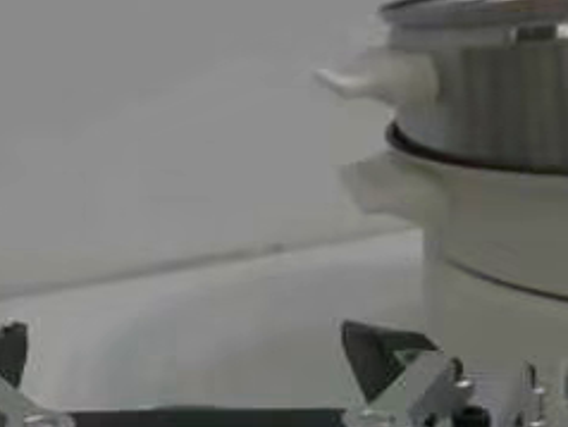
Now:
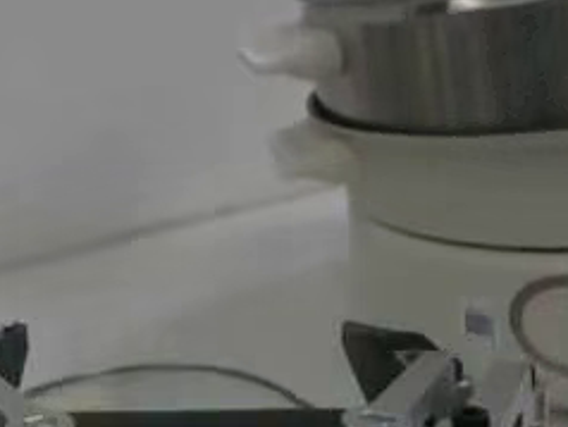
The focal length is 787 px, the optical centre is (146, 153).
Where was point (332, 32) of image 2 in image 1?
[428, 55]
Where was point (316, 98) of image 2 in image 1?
[396, 130]
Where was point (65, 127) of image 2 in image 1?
[113, 147]
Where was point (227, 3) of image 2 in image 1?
[291, 30]
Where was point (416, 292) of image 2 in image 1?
[504, 348]
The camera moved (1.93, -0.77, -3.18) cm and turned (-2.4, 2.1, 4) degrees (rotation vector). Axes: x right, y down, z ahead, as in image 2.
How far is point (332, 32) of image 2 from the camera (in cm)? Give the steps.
Same point in image 1: (428, 55)
Lens distortion: small
Without the rotation = (428, 55) rotated by (2.4, -2.1, -4) degrees = (389, 4)
Parallax in x = 389 − 332 = 57 px
Pixels from centre = 389 − 146 = 243 px
Depth = (focal length × move right − pixels from centre × move ahead) / parallax = (787 × 1.93 − 243 × (-3.18)) / 57 = (1518.91 − (-772.74)) / 57 = 2291.65 / 57 = 40.2 cm
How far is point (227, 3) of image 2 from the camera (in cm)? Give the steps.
Same point in image 1: (291, 30)
Lens distortion: small
Without the rotation = (291, 30) rotated by (2.4, -2.1, -4) degrees = (252, -12)
Parallax in x = 252 − 227 = 25 px
Pixels from centre = 252 − 146 = 106 px
Depth = (focal length × move right − pixels from centre × move ahead) / parallax = (787 × 1.93 − 106 × (-3.18)) / 25 = (1518.91 − (-337.08)) / 25 = 1855.99 / 25 = 74.2 cm
